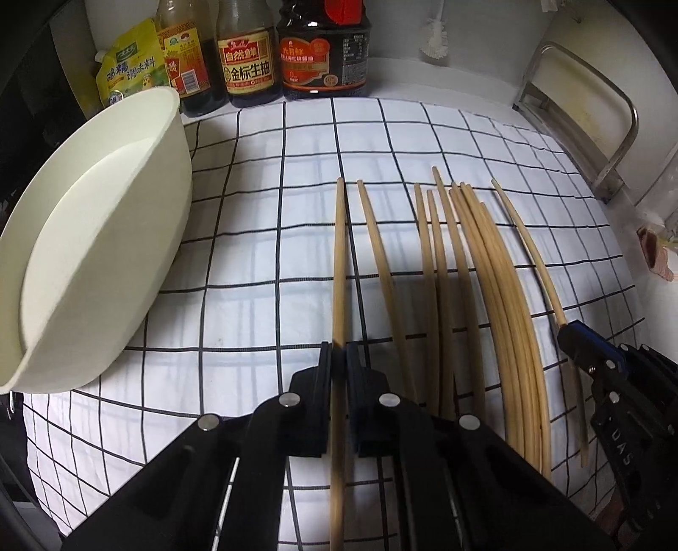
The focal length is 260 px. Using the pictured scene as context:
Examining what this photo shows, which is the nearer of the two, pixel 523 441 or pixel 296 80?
pixel 523 441

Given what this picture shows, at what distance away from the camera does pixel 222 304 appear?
0.143 meters

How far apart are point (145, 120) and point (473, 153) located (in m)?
0.331

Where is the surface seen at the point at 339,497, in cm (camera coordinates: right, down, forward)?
(0.1, 10.5, 9.7)

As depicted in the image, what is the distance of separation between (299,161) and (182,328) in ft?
0.504

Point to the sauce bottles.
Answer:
(250, 55)

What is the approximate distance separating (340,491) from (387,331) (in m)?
0.091

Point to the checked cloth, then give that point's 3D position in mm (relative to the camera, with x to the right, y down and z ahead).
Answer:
[254,237], at (-55, -31, 162)

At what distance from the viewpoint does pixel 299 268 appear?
154 millimetres

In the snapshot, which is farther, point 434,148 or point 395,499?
point 434,148

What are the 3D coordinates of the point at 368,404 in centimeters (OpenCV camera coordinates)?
(1.0, 3.8, 7.7)

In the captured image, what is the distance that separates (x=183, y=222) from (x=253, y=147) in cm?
10.1

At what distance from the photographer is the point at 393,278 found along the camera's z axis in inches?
6.02

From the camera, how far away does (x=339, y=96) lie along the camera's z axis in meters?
0.225

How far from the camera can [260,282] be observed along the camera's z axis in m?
0.149

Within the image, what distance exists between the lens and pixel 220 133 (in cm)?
20.6

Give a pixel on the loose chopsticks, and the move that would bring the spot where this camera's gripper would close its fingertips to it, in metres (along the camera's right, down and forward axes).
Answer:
[487,276], offset (0.101, -0.041, 0.023)

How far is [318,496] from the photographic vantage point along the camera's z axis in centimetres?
10.1

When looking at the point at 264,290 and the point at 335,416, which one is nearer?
the point at 335,416

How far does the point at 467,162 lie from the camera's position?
0.650 ft
